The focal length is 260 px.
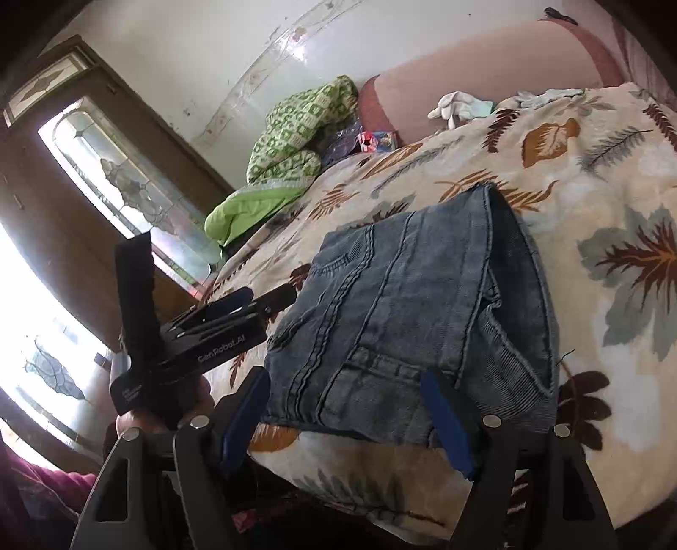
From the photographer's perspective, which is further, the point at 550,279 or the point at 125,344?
the point at 550,279

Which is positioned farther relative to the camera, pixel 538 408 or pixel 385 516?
pixel 385 516

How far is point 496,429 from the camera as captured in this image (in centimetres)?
6.6

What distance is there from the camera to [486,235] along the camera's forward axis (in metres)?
0.15

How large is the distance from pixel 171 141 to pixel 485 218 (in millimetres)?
1486

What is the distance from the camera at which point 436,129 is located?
0.52 m

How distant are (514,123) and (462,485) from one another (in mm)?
536

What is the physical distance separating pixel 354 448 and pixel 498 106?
2.242 feet

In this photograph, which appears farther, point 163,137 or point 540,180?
point 163,137

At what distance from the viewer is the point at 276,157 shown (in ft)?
2.24

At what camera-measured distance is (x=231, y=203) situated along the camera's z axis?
0.71m

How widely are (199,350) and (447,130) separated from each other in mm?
653

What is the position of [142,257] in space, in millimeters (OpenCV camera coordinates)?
(-127, -26, 127)

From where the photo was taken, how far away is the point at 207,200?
1131 millimetres

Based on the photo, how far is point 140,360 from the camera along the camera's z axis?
0.406ft

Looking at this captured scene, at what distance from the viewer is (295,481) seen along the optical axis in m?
0.21

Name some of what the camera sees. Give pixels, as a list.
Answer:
- glass door [110, 186]
- pants [415, 305]

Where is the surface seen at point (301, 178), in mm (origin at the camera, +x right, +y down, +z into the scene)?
(-119, -345, 686)
